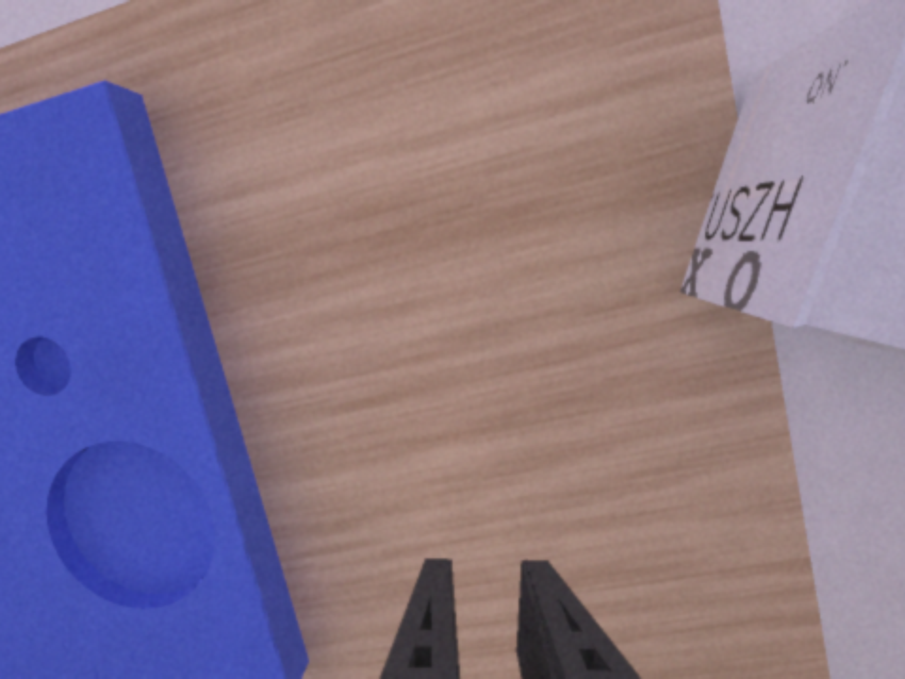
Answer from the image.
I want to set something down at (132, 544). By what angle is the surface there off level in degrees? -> about 0°
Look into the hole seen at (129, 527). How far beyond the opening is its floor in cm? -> about 0.6 centimeters
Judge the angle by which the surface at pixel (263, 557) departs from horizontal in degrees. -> about 90°
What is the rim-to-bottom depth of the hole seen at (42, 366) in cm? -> about 0.5 centimeters
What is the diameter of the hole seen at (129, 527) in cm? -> about 4.2 centimeters
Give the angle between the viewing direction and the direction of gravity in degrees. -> about 11°
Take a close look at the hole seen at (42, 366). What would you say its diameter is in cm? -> about 1.3 centimeters
